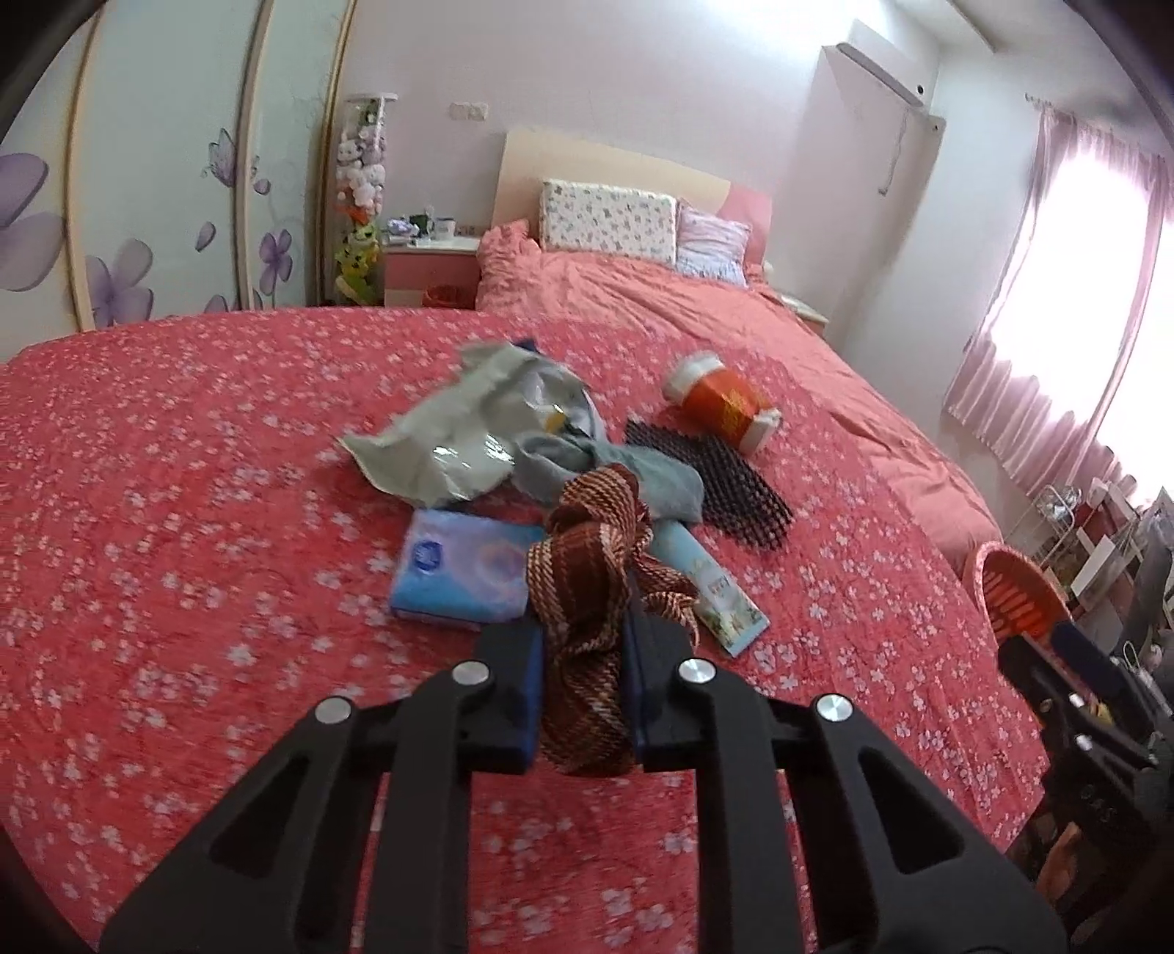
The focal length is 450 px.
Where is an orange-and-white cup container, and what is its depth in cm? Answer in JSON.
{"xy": [721, 403], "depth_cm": 31.9}
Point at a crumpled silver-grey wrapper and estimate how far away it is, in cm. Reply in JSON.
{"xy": [446, 425], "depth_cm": 22.2}
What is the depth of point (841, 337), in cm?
280.5
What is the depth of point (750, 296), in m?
1.917
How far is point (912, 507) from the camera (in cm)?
82.5
